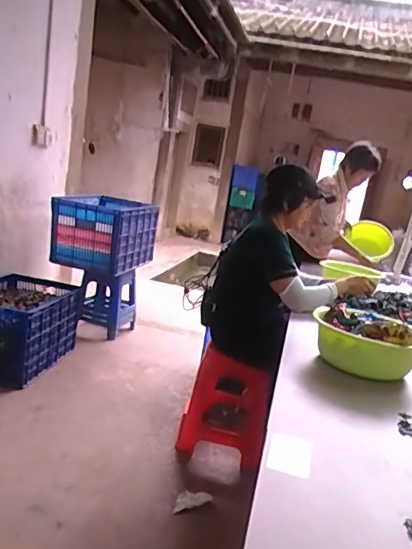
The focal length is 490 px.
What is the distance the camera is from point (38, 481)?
1.660 m

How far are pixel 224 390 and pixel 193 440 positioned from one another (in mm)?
251

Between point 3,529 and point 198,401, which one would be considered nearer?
point 3,529

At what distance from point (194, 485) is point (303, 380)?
3.187ft

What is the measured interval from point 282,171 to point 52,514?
4.804 feet

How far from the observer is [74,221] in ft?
9.095

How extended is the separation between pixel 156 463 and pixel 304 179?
48.68 inches

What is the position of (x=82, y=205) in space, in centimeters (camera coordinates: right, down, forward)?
(-69.2, -38.4, 281.8)

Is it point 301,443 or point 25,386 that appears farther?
point 25,386

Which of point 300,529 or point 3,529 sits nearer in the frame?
point 300,529

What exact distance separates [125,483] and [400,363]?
1.110m

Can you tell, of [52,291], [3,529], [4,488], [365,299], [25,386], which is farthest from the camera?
[52,291]

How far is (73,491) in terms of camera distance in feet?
5.536

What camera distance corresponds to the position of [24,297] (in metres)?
2.745

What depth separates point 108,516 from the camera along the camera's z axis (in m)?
1.594

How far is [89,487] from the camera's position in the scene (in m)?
1.714

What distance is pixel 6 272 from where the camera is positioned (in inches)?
105.60

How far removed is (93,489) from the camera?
171.3 cm

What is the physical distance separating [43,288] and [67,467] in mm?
1258

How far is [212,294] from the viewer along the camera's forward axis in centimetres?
198.1

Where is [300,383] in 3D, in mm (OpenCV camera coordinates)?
(226, 262, 1146)

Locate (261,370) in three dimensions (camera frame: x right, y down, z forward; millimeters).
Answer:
(237, 410, 2041)

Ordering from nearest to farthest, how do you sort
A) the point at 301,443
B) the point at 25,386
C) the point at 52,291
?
1. the point at 301,443
2. the point at 25,386
3. the point at 52,291
